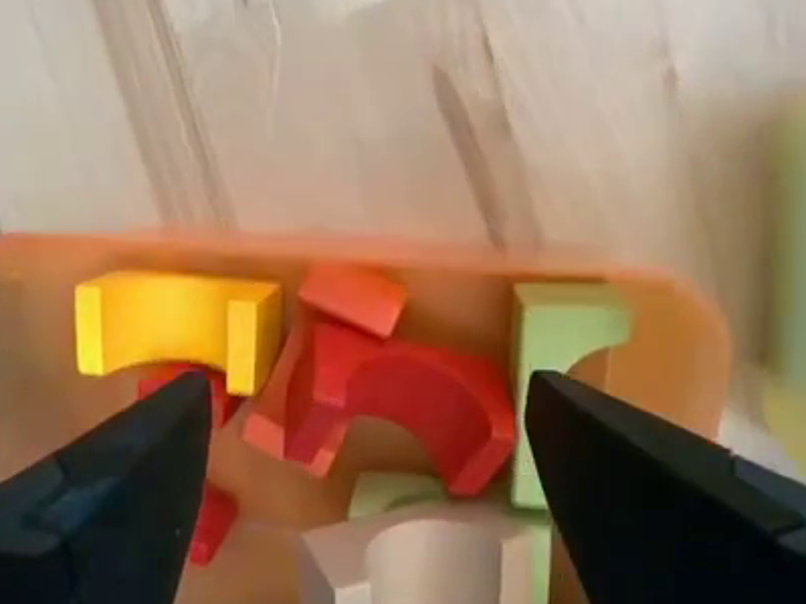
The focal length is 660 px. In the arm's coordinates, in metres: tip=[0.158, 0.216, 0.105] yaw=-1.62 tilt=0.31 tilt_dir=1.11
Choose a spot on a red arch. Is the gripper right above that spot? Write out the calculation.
Red arch: at (411, 403)
Spot straight below the gripper: (444, 268)
Gap right in the picture ≈ -0.005 m
Gap up in the picture ≈ -0.035 m
Picture right, in the arm's axes = (cos(yaw), sin(yaw)) = (cos(-1.62), sin(-1.62)) = (-0.049, -0.999)
Picture up, in the arm's axes = (-sin(yaw), cos(yaw)) = (0.999, -0.049)
Move = gap right × picture right + gap up × picture up = -0.005 × (-0.049, -0.999) + (-0.035) × (0.999, -0.049) = (-0.035, 0.007) m
New position = tip + move = (0.158, 0.216) + (-0.035, 0.007) = (0.123, 0.223) m
Length of the move = √((-0.035)² + 0.007²) = 0.036 m
Lined up (within 0.02 m)? 0.036 ≥ 0.02, so no
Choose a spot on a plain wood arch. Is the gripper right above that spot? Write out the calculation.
Plain wood arch: at (431, 574)
Spot straight below the gripper: (444, 268)
Gap right in the picture ≈ 0.004 m
Gap up in the picture ≈ -0.085 m
Picture right, in the arm's axes = (cos(yaw), sin(yaw)) = (cos(-1.62), sin(-1.62)) = (-0.049, -0.999)
Picture up, in the arm's axes = (-sin(yaw), cos(yaw)) = (0.999, -0.049)
Move = gap right × picture right + gap up × picture up = 0.004 × (-0.049, -0.999) + (-0.085) × (0.999, -0.049) = (-0.085, 0.000) m
New position = tip + move = (0.158, 0.216) + (-0.085, 0.000) = (0.073, 0.216) m
Length of the move = √((-0.085)² + 0.000²) = 0.085 m
Lined up (within 0.02 m)? 0.085 ≥ 0.02, so no
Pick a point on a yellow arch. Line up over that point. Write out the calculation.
Yellow arch: at (178, 324)
Spot straight below the gripper: (444, 268)
Gap right in the picture ≈ -0.077 m
Gap up in the picture ≈ -0.016 m
Picture right, in the arm's axes = (cos(yaw), sin(yaw)) = (cos(-1.62), sin(-1.62)) = (-0.049, -0.999)
Picture up, in the arm's axes = (-sin(yaw), cos(yaw)) = (0.999, -0.049)
Move = gap right × picture right + gap up × picture up = -0.077 × (-0.049, -0.999) + (-0.016) × (0.999, -0.049) = (-0.012, 0.078) m
New position = tip + move = (0.158, 0.216) + (-0.012, 0.078) = (0.146, 0.294) m
Length of the move = √((-0.012)² + 0.078²) = 0.079 m
Lined up already (within 0.02 m)? 0.079 ≥ 0.02, so no
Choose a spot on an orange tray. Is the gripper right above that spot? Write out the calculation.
Orange tray: at (5, 302)
Spot straight below the gripper: (444, 268)
Gap right in the picture ≈ -0.114 m
Gap up in the picture ≈ -0.004 m
Picture right, in the arm's axes = (cos(yaw), sin(yaw)) = (cos(-1.62), sin(-1.62)) = (-0.049, -0.999)
Picture up, in the arm's axes = (-sin(yaw), cos(yaw)) = (0.999, -0.049)
Move = gap right × picture right + gap up × picture up = -0.114 × (-0.049, -0.999) + (-0.004) × (0.999, -0.049) = (0.002, 0.114) m
New position = tip + move = (0.158, 0.216) + (0.002, 0.114) = (0.160, 0.330) m
Length of the move = √(0.002² + 0.114²) = 0.114 m
Lined up (within 0.02 m)? 0.114 ≥ 0.02, so no
